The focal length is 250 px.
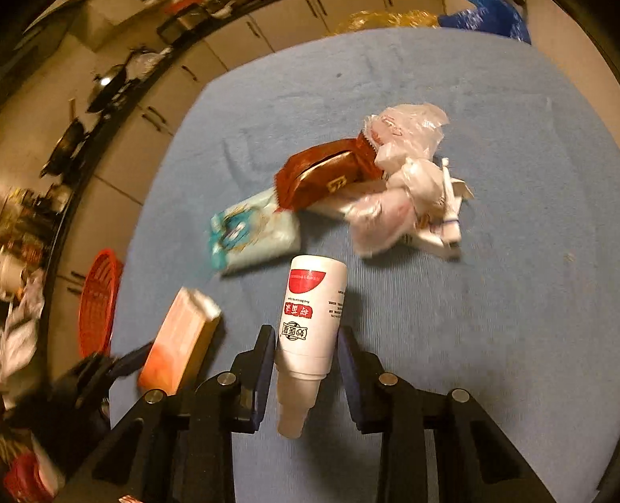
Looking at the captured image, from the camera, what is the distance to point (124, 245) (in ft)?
2.466

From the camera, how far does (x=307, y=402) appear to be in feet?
0.326

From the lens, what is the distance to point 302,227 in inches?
7.30

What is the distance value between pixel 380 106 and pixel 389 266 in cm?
16.6

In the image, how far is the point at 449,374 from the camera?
0.113 m

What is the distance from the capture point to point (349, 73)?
24.8cm

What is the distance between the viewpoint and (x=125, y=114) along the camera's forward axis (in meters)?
0.683

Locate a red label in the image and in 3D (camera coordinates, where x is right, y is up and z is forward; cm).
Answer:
(299, 310), at (-0.5, -2.6, 10.6)

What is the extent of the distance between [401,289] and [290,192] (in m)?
0.092

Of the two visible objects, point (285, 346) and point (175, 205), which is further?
point (175, 205)

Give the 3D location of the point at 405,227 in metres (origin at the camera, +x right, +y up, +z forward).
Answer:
(0.052, 0.013, 0.126)

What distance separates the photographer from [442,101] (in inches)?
7.28

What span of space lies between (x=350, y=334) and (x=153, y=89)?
1303 mm

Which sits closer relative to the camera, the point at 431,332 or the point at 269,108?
the point at 431,332

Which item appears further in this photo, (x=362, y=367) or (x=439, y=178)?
(x=439, y=178)

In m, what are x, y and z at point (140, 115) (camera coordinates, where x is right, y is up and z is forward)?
(-0.732, 0.619, 0.760)

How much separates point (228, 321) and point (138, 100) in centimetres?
115.2

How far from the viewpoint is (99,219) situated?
2.106ft
